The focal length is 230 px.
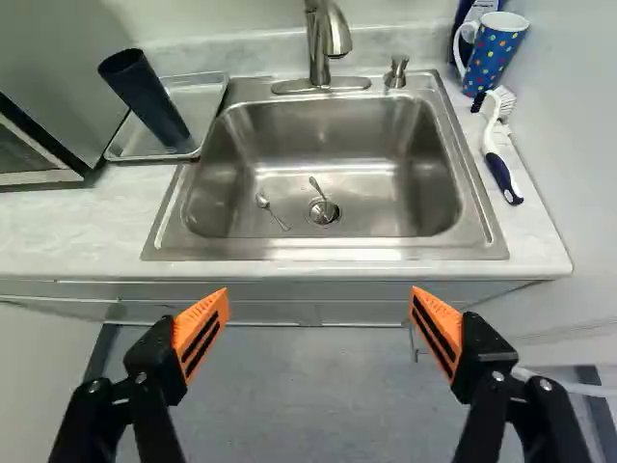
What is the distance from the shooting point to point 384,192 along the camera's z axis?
69.6cm

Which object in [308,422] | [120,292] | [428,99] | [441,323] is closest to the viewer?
[441,323]

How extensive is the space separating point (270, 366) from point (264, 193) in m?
0.815

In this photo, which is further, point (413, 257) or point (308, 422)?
point (308, 422)

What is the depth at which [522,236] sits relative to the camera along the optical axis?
1.232ft

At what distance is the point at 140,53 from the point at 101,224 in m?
0.334

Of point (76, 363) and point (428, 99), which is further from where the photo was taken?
point (76, 363)

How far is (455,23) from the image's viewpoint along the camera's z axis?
1.633ft

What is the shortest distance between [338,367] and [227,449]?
0.566 m

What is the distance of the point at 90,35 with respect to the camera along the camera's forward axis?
45.9cm

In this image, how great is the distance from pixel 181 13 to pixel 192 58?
9.4 centimetres

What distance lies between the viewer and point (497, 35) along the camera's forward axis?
42.1 centimetres

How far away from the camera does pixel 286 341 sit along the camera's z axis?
1117mm

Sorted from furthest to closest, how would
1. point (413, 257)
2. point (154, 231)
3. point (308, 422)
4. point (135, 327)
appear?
point (135, 327), point (308, 422), point (154, 231), point (413, 257)

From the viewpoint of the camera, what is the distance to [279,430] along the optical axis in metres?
0.965

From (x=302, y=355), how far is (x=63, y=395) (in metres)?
1.072

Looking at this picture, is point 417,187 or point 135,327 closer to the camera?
point 417,187

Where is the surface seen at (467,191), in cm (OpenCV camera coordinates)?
(27.9, -9.1, 42.6)

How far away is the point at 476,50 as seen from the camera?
1.541 ft

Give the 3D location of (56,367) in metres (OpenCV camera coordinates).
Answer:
(-1.126, 0.546, 0.948)

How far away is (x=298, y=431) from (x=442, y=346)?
1122 millimetres

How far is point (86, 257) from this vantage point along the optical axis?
42.2 centimetres

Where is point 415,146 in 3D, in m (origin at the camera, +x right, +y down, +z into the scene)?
(0.265, -0.256, 0.623)
